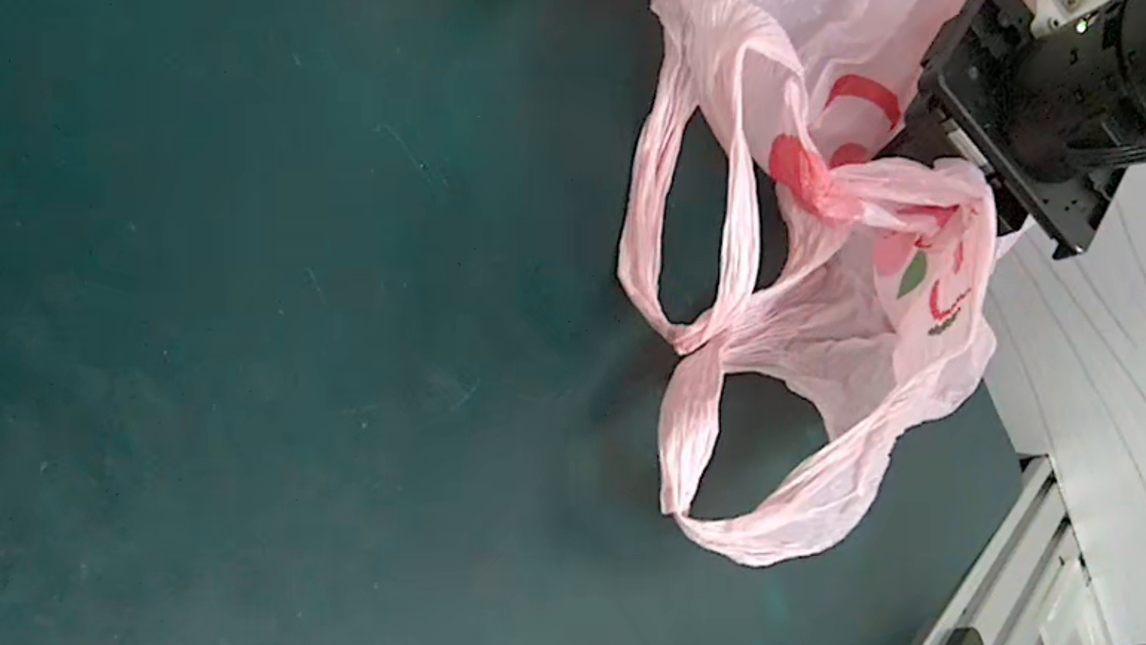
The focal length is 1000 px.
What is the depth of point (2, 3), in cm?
23.4
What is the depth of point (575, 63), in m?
0.391
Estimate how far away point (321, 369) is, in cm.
27.9
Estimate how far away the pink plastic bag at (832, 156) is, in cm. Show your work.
Physical span ≈ 13.4 cm
Edge pixels: (643, 127), (984, 180)
Span in the image = √((984 − 643)² + (180 − 127)²) = 345 px
Distance = focal length × physical span ÷ span in the image = 1000 × 13.4 ÷ 345 = 38.8 cm
